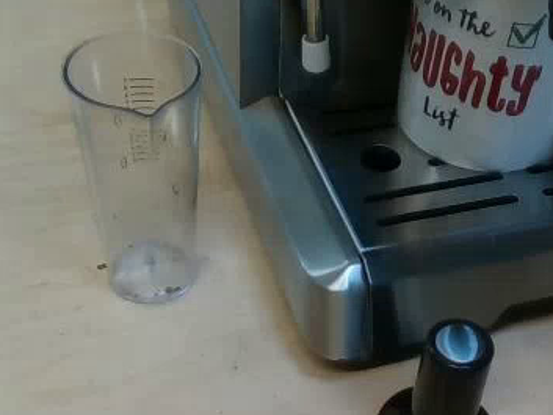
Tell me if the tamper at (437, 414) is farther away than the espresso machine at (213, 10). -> No.
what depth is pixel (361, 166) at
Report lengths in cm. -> 42.2
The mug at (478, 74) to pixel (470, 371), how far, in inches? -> 5.1
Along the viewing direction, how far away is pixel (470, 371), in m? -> 0.326
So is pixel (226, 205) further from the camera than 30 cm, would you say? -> Yes.
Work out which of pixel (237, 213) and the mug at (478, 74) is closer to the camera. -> mug at (478, 74)
